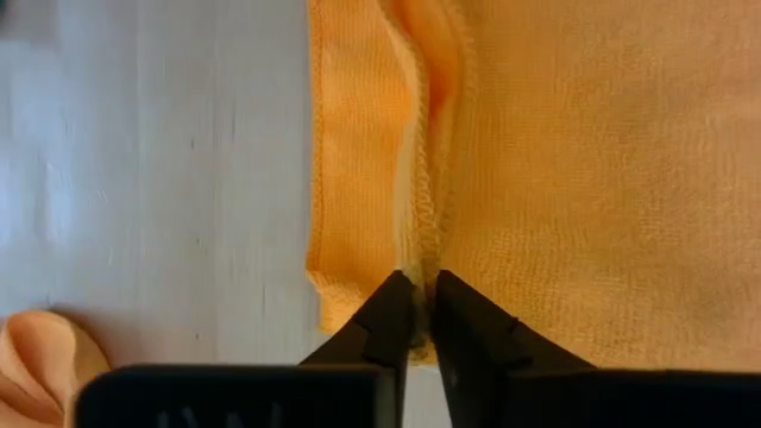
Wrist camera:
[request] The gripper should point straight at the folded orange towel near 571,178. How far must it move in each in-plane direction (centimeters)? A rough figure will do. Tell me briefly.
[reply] Jog 5 centimeters right and 2 centimeters up.
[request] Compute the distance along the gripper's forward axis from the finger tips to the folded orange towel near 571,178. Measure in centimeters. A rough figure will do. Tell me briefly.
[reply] It's 3 centimeters.
